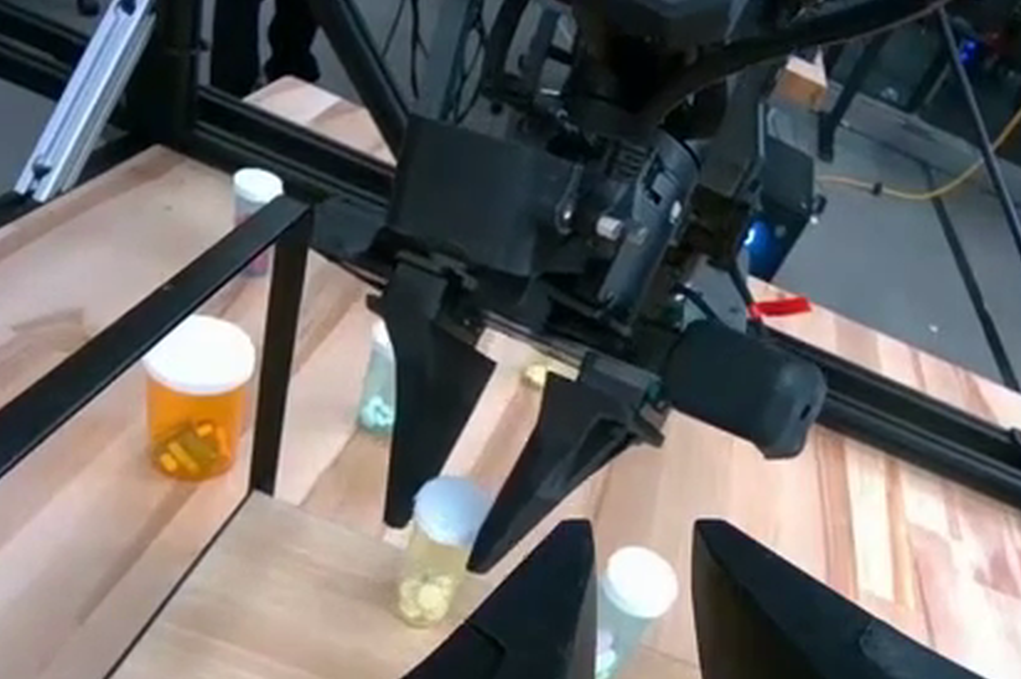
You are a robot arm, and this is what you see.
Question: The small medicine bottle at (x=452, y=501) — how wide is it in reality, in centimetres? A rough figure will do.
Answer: 2 centimetres wide.

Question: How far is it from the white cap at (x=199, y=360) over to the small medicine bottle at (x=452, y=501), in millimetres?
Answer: Around 145 millimetres.

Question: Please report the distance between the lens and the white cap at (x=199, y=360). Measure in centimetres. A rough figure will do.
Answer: 34 centimetres.

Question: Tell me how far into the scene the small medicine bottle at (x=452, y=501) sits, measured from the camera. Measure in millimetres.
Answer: Somewhere near 278 millimetres.

